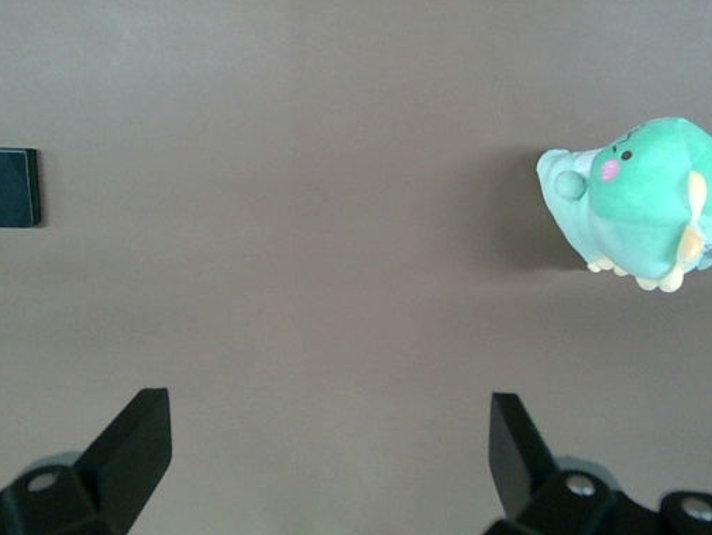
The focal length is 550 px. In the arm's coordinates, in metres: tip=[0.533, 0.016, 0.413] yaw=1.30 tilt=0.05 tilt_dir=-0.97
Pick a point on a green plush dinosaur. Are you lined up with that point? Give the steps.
Green plush dinosaur: at (643, 198)
Spot straight below the gripper: (370, 202)
Offset right in the picture: about 0.206 m
Offset up in the picture: about 0.026 m
Picture right, in the arm's axes = (cos(yaw), sin(yaw)) = (cos(1.30), sin(1.30)) = (0.267, 0.964)
Picture up, in the arm's axes = (-sin(yaw), cos(yaw)) = (-0.964, 0.267)
Move = offset right * picture right + offset up * picture up = 0.206 * (0.267, 0.964) + 0.026 * (-0.964, 0.267) = (0.030, 0.206) m
New position = tip + move = (0.533, 0.016) + (0.030, 0.206) = (0.563, 0.222) m
Distance to move = sqrt(0.030^2 + 0.206^2) = 0.208 m
Lined up (within 0.02 m)? 0.208 >= 0.02, so no
